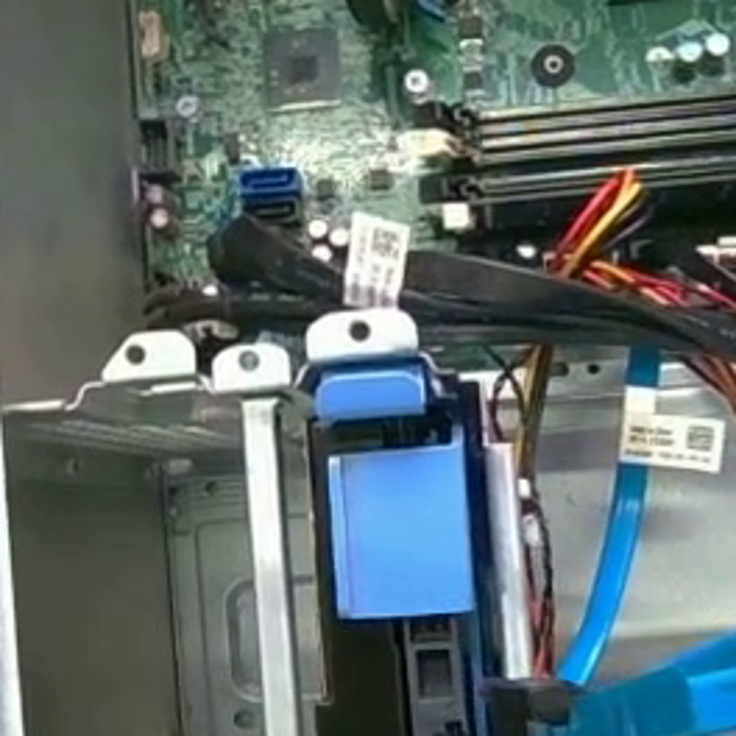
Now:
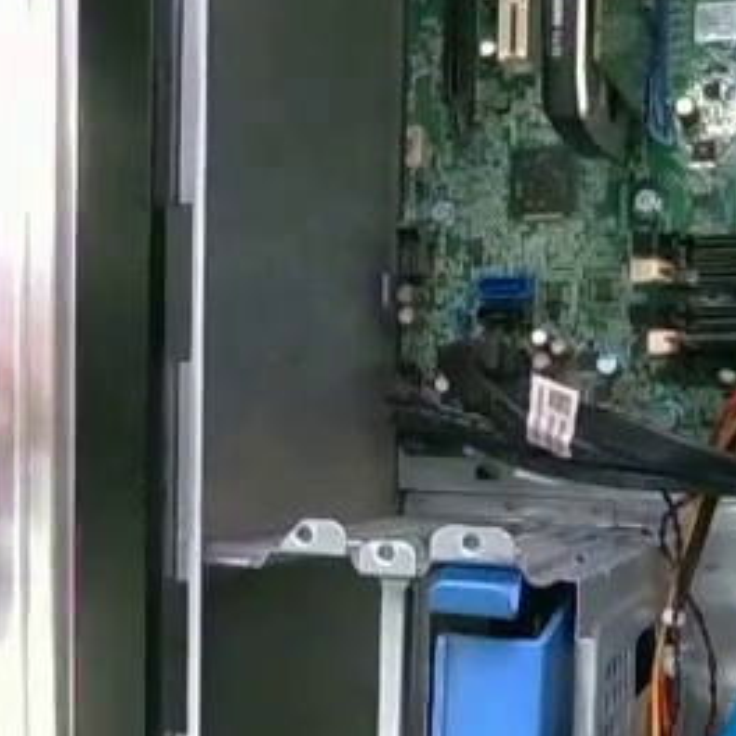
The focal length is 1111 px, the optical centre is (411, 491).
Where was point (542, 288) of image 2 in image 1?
[310, 180]
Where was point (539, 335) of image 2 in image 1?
[316, 227]
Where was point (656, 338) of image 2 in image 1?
[452, 211]
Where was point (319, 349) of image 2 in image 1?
[78, 225]
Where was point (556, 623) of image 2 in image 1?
[463, 429]
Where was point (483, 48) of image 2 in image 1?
out of view
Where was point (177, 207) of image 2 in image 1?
out of view
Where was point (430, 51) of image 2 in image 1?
out of view
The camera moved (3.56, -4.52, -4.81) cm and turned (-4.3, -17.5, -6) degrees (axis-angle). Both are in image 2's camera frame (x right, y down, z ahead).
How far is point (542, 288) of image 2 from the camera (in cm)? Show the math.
Same point in image 1: (310, 180)
Lens distortion: small
With the camera's turn undone = (310, 180) rotated by (4.3, 17.5, 6) degrees = (695, 88)
Shift in y = 88 - 288 = -200 px
Pixels from centre = 88 - 491 = -403 px
Depth = (focal length * move down - pixels from centre * move ahead) / shift = (1111 * (-4.52) - (-403) * (-4.81)) / (-200) = (-5021.72 - 1938.43) / (-200) = -6960.15 / (-200) = 34.8 cm
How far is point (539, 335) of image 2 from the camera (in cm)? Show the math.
Same point in image 1: (316, 227)
Lens distortion: small
With the camera's turn undone = (316, 227) rotated by (4.3, 17.5, 6) degrees = (695, 138)
Shift in y = 138 - 335 = -197 px
Pixels from centre = 138 - 491 = -353 px
Depth = (focal length * move down - pixels from centre * move ahead) / shift = (1111 * (-4.52) - (-353) * (-4.81)) / (-197) = (-5021.72 - 1697.93) / (-197) = -6719.65 / (-197) = 34.1 cm
